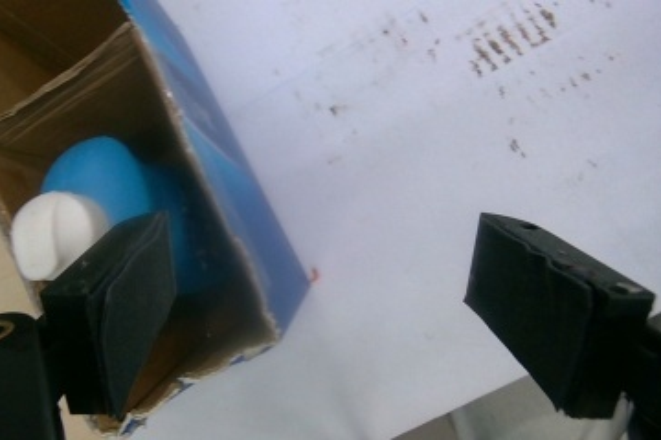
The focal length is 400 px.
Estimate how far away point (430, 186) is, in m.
0.32
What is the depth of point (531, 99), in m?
0.31
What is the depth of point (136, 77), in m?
0.20
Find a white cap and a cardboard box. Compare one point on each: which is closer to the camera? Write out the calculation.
White cap: pixel (59, 222), depth ≈ 13.9 cm
Cardboard box: pixel (81, 76), depth ≈ 18.3 cm
Comparison: 13.9 < 18.3
Answer: white cap
